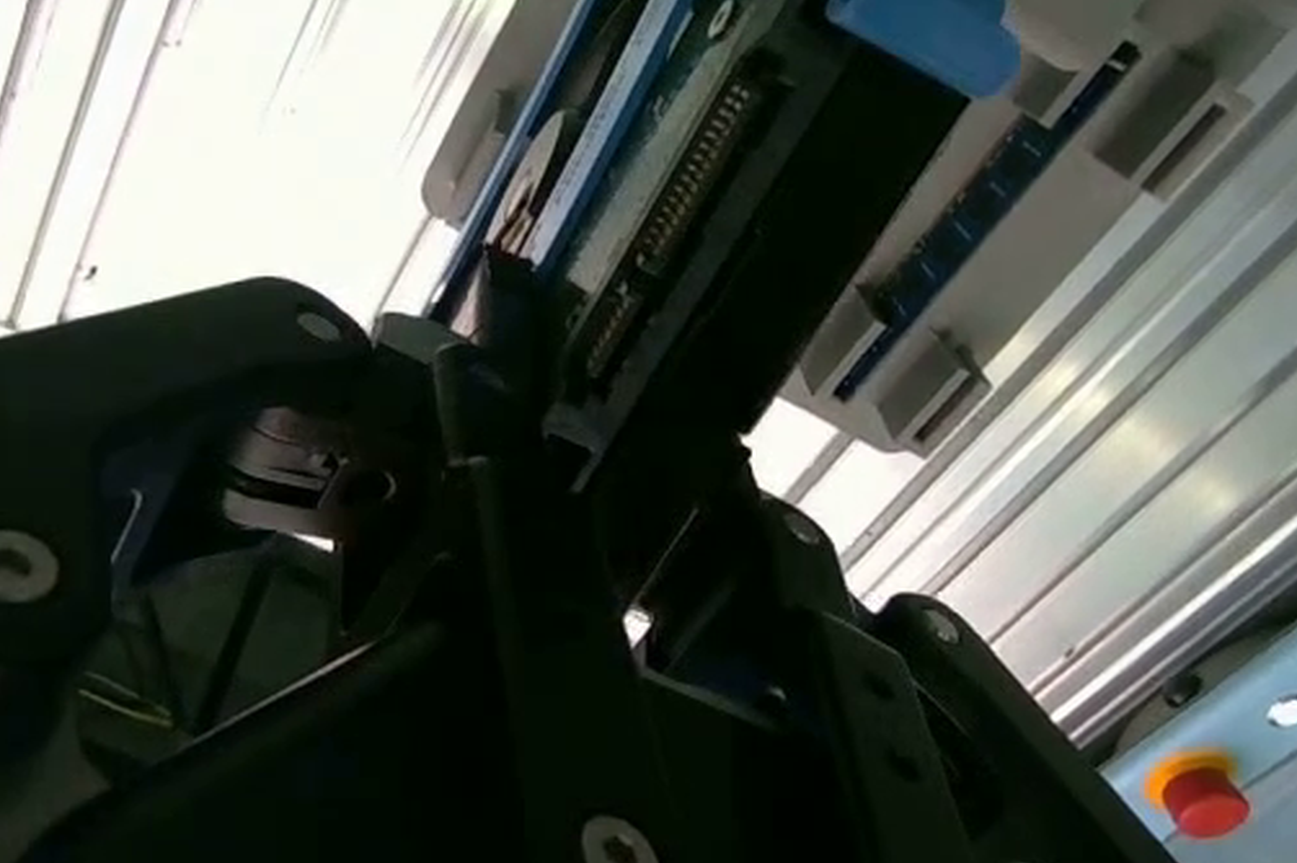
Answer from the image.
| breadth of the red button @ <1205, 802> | 2.7 centimetres |
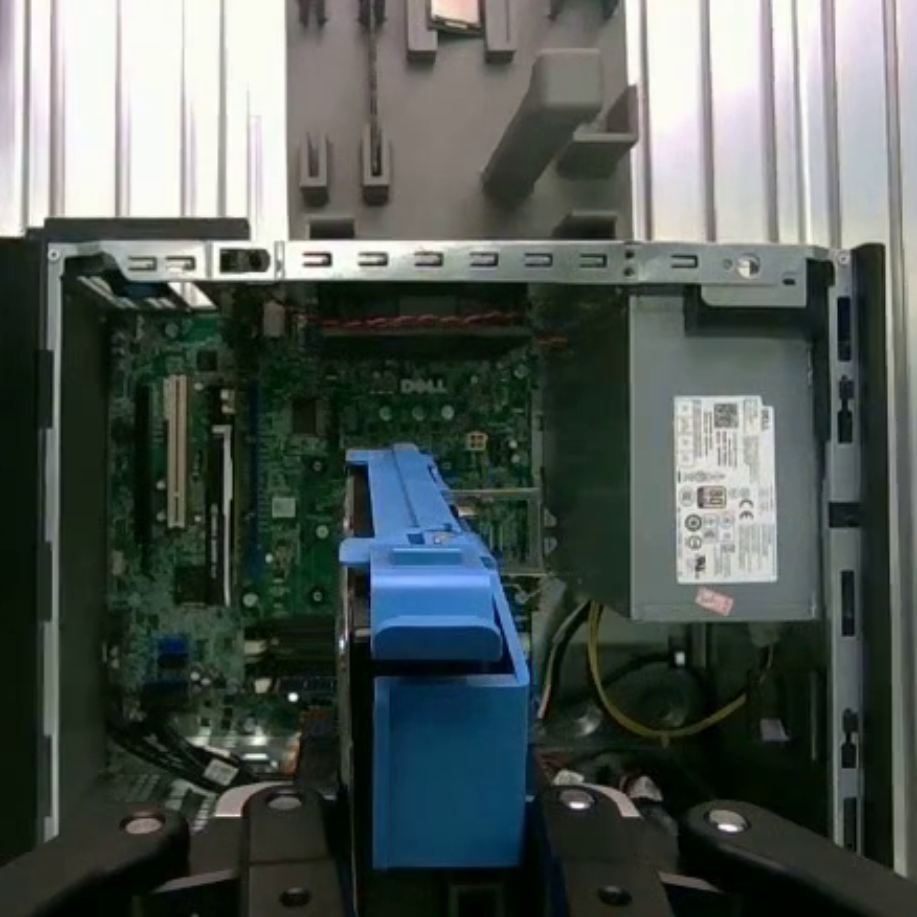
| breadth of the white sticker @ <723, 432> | 4.3 centimetres |
